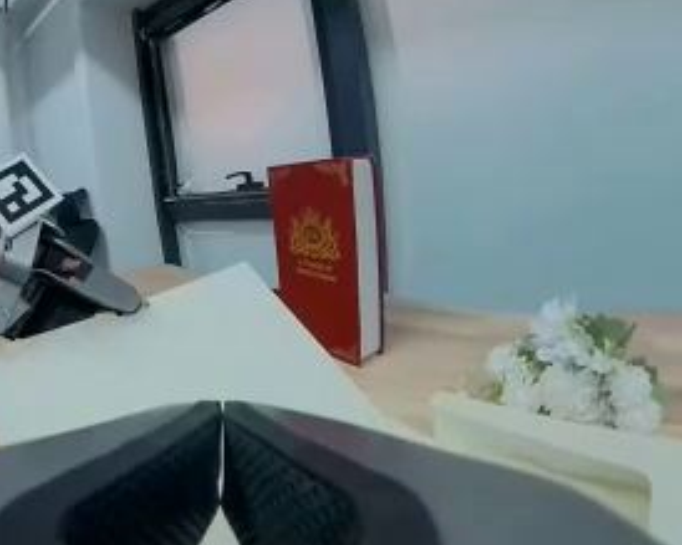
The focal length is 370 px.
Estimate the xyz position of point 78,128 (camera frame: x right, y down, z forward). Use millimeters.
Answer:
(-1011, -561, 1157)

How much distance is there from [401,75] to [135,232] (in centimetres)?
114.0

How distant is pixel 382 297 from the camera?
516 millimetres

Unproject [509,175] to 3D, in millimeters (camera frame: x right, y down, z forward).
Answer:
(422, -225, 931)

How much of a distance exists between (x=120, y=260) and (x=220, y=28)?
38.58 inches

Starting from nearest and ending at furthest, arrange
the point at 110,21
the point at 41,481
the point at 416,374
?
the point at 41,481 → the point at 416,374 → the point at 110,21

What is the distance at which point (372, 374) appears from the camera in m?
0.492

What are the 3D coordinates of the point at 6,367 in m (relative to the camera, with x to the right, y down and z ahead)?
(-0.255, 0.088, 0.221)

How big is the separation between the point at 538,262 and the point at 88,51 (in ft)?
5.363

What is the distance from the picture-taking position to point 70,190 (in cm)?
130.3

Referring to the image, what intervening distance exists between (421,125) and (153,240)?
1.128 meters

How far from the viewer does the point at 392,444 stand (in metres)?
0.090

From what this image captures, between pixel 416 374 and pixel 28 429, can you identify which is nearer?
pixel 28 429

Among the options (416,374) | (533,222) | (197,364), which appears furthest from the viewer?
(533,222)

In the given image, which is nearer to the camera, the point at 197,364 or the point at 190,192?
the point at 197,364

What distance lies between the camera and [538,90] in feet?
2.741

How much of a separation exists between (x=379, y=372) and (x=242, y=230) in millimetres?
968

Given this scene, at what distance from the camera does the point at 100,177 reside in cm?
118.3

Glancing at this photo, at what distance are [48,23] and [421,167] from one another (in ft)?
5.511

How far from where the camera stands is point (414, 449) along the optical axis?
0.286 ft

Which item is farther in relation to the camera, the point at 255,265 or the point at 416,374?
the point at 255,265

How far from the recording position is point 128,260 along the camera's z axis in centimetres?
134.2

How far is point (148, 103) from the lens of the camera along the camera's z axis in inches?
50.55
